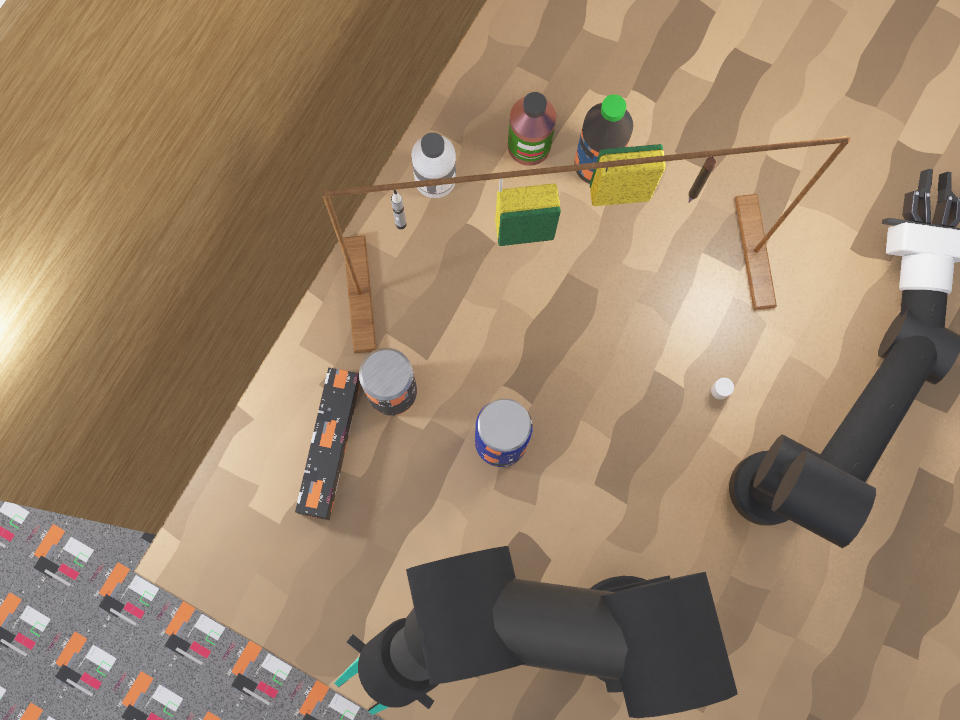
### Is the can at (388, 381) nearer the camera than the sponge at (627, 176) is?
no

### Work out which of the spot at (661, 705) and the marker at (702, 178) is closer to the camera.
the spot at (661, 705)

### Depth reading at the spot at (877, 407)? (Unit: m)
1.28 metres

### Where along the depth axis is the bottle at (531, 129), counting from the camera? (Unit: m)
1.48 metres

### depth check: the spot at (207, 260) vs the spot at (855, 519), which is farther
the spot at (207, 260)

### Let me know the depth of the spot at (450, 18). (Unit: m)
2.31 metres

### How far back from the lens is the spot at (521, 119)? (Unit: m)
1.47 metres

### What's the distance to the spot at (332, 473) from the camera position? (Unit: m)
1.45 metres

